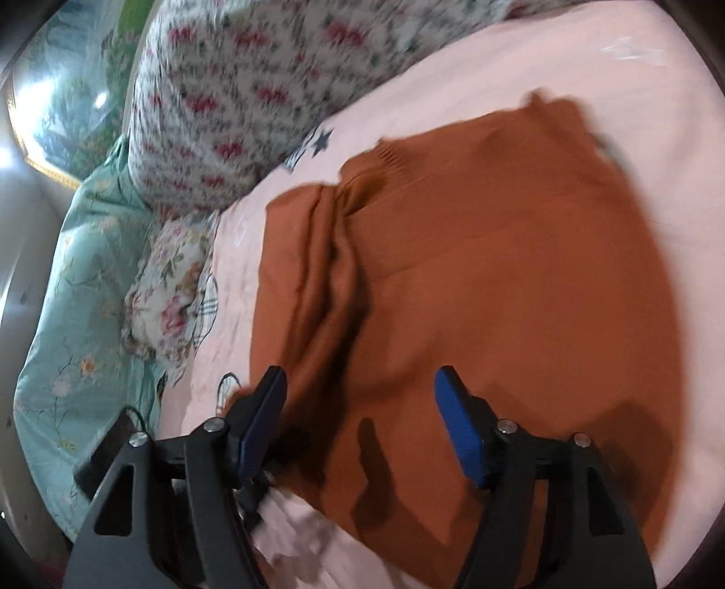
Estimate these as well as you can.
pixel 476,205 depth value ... 15 cm
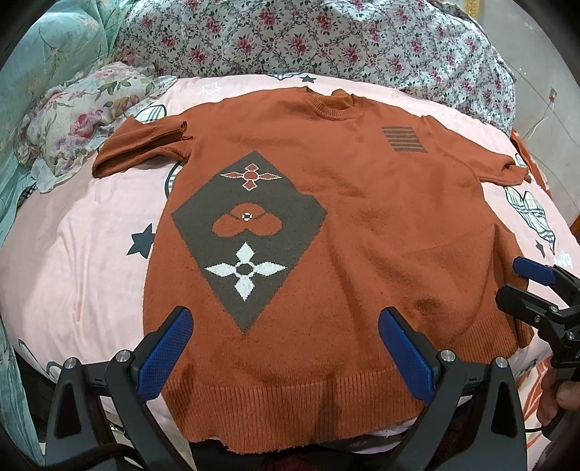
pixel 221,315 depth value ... 18 cm
